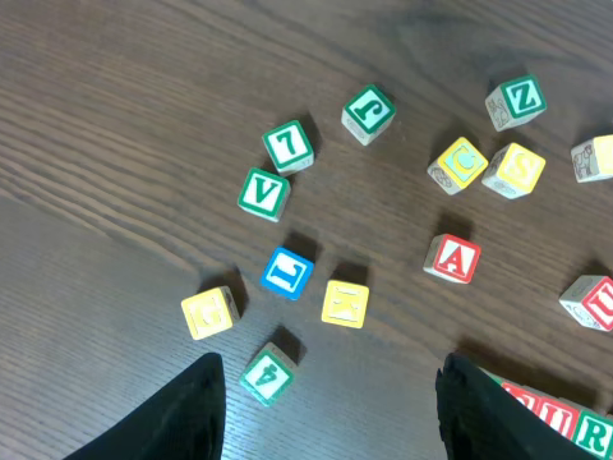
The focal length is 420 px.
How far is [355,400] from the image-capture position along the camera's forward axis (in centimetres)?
32.2

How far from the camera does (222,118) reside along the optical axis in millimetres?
346

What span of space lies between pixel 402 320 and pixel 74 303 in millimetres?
260

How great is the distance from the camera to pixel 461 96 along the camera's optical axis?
342 millimetres

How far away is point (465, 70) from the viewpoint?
1.127 ft

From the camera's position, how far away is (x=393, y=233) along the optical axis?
333 millimetres

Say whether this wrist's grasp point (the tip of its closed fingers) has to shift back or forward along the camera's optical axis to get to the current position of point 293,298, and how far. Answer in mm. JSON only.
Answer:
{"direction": "forward", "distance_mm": 205}

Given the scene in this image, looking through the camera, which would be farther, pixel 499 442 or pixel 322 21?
pixel 322 21

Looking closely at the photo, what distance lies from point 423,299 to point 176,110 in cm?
25.3

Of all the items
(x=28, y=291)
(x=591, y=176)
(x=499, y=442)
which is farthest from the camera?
(x=28, y=291)

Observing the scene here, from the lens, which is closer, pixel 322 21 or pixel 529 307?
pixel 529 307

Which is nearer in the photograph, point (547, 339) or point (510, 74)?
point (547, 339)

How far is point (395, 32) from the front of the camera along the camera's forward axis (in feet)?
1.143

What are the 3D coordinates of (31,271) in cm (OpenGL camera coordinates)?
(-21.8, -3.3, -33.9)

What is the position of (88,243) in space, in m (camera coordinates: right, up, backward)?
(-0.173, -0.011, -0.339)

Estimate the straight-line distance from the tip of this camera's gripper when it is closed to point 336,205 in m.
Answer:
0.248

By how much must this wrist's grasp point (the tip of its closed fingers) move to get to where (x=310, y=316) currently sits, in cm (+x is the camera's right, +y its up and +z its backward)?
(0.0, -3.4, -23.4)

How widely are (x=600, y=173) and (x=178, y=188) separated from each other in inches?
13.01

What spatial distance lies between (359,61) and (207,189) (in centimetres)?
16.5

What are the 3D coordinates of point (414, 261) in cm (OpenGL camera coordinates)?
(8.7, -2.5, -33.0)

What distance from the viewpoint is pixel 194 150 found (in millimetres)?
344

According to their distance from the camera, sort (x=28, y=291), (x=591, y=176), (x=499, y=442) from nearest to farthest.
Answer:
1. (x=499, y=442)
2. (x=591, y=176)
3. (x=28, y=291)

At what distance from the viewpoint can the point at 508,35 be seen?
13.59 inches

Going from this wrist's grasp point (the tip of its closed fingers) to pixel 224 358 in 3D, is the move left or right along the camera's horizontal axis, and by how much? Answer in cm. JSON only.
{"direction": "left", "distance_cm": 6.8}

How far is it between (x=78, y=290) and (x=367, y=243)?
0.232 meters

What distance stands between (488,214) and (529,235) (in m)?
0.038

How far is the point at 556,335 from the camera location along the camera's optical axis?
32.1cm
